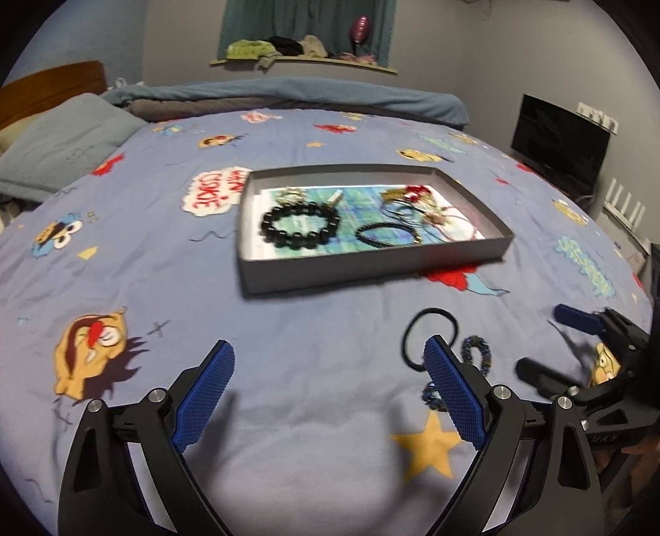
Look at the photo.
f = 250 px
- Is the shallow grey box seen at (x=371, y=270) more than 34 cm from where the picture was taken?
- no
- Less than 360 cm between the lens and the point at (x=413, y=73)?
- yes
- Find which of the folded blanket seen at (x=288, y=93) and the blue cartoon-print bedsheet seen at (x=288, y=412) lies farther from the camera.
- The folded blanket, by depth.
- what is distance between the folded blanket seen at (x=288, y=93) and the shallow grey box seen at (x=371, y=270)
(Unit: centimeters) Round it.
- My estimate is 104 cm.
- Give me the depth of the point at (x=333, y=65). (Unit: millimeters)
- 1643 mm, roughly.
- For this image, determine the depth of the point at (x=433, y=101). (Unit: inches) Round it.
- 38 in.
